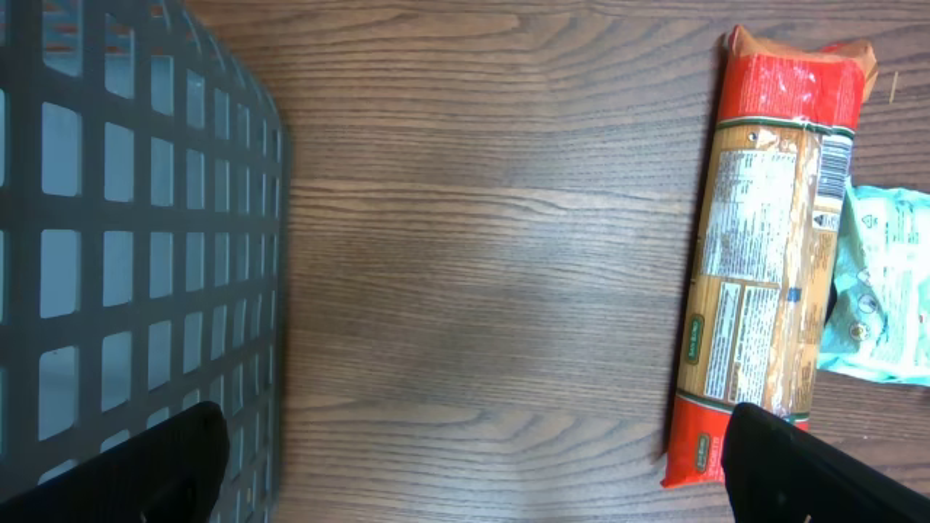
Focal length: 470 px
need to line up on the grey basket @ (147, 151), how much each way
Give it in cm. 13.2 left, 2.9 up
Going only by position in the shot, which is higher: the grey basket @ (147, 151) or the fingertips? the grey basket @ (147, 151)
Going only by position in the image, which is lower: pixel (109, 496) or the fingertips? pixel (109, 496)
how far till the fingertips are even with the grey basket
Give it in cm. 12.3
